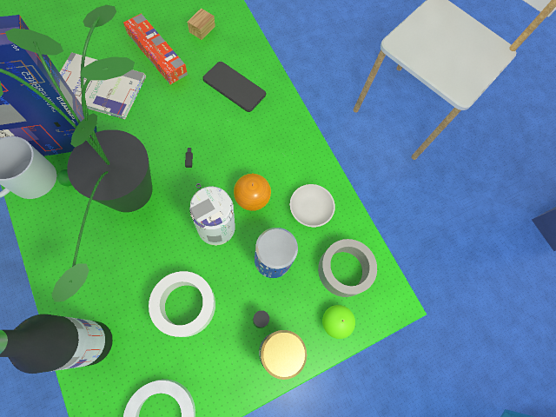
I'd like to know which is nearer the camera: point (x=62, y=402) or the book at (x=106, y=92).
Answer:
The book at (x=106, y=92).
Work out which of point (x=261, y=11) and the box at (x=155, y=49) is closer to the camera.
Answer:
The box at (x=155, y=49).
Okay, the jar at (x=213, y=215) versus the phone at (x=234, y=86): which one's closer to the camera?
Answer:
The jar.
What depth would a depth sensor at the camera report for point (x=196, y=15)?
Answer:
915 mm.
What's the distance to point (x=457, y=74) from the camera position?
Answer:
1514 mm.
Compared with point (x=94, y=93), is point (x=26, y=323) closer to the camera?
Answer:
Yes.
What's the camera depth reading for point (x=169, y=284)?
Answer:
687 mm.
